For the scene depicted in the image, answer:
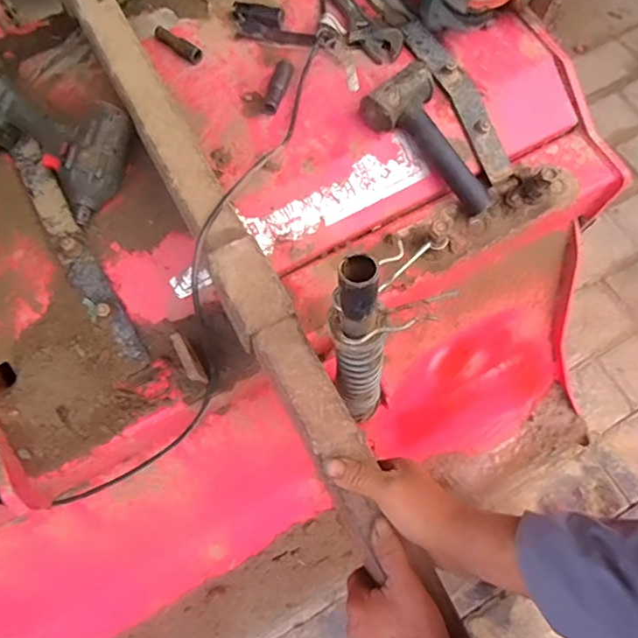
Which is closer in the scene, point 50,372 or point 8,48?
point 50,372

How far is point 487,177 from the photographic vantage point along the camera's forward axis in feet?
2.426

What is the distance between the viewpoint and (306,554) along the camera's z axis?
0.979 meters

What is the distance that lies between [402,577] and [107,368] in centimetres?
41.6

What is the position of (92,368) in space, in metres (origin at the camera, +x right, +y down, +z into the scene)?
(-0.278, 0.062, 0.605)

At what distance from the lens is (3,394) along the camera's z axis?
0.595 meters

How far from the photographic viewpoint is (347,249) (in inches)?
27.92

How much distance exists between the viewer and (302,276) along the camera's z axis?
0.692m

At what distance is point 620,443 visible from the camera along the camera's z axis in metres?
1.191

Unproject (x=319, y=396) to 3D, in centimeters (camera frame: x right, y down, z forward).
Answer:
(0.0, 7.6, 48.3)

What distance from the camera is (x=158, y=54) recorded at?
0.753 metres

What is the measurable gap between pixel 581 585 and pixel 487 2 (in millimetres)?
696

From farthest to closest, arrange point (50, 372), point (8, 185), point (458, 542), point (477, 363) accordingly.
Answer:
point (477, 363) → point (8, 185) → point (50, 372) → point (458, 542)

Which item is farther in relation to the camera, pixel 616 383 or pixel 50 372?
pixel 616 383

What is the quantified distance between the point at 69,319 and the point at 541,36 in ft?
2.594

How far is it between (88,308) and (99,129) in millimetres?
216

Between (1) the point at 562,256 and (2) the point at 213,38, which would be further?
(1) the point at 562,256

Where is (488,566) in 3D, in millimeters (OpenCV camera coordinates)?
(135, 197, 396)

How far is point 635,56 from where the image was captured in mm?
1734

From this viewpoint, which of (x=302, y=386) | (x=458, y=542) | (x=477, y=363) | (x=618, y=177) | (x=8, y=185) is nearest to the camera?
(x=458, y=542)

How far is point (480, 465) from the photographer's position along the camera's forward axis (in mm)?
1072

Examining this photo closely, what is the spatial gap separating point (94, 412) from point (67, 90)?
47.2 centimetres

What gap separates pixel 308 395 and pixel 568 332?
1.022 meters
